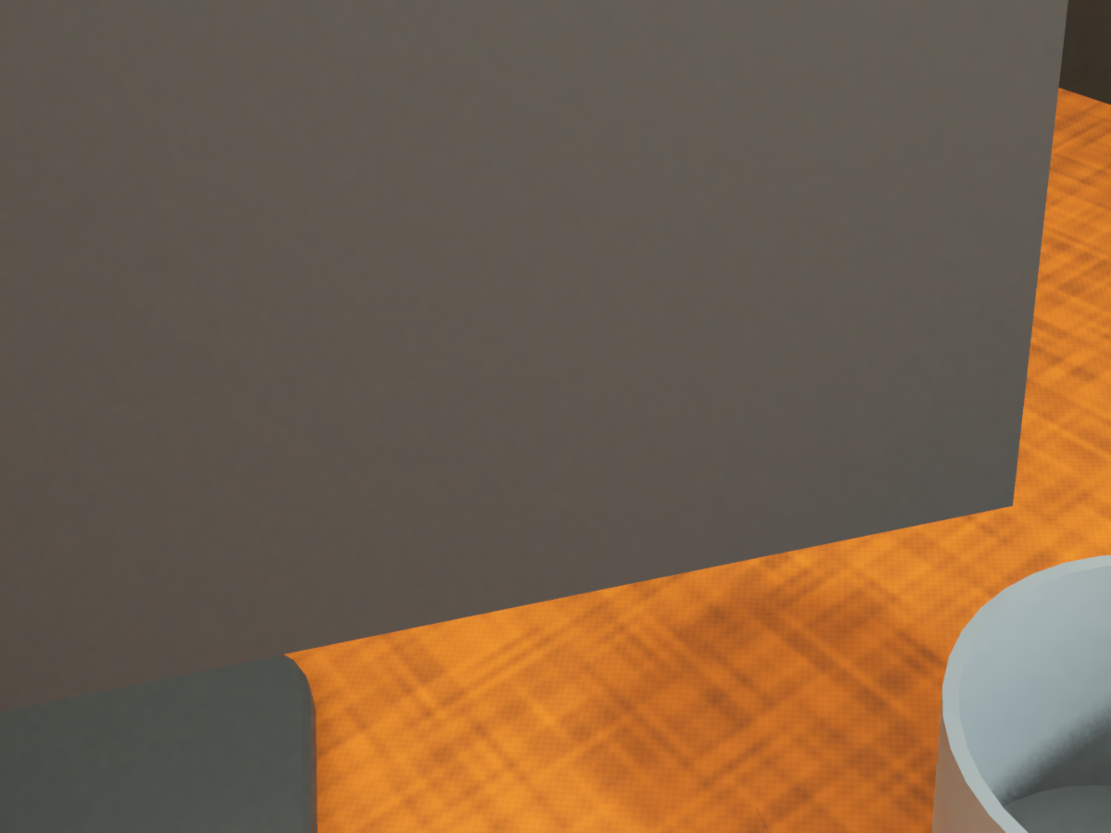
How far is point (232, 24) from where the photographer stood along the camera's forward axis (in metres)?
0.192

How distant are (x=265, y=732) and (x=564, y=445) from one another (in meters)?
0.158

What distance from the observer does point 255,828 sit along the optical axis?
1.096 feet

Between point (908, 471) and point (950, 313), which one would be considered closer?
point (950, 313)

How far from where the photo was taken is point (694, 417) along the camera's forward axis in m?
0.248

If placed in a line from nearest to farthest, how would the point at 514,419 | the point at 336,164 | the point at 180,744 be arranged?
the point at 336,164 < the point at 514,419 < the point at 180,744

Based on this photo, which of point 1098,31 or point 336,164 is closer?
point 336,164

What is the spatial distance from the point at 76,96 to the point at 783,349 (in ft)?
0.411

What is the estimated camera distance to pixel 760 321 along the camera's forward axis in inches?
9.33

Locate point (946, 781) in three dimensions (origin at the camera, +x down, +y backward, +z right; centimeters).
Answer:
(6.9, -25.2, 7.4)

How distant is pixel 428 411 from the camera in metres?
0.238

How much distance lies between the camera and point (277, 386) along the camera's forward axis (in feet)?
0.754

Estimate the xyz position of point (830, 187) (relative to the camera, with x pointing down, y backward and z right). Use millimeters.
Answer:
(-38, -223, 46)

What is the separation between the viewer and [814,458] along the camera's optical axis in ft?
0.848

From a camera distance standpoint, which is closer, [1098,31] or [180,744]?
[180,744]

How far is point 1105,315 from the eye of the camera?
1.543ft

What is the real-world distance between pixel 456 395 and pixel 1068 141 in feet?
1.388

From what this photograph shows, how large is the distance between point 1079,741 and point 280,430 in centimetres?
20.0

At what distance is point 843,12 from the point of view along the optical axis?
0.671 ft

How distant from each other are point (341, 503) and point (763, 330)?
0.083 metres

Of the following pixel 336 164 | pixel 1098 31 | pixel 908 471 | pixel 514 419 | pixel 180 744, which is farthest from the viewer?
pixel 1098 31

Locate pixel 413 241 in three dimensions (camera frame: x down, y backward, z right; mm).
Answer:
(-28, -217, -23)

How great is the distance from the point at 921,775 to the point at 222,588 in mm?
182
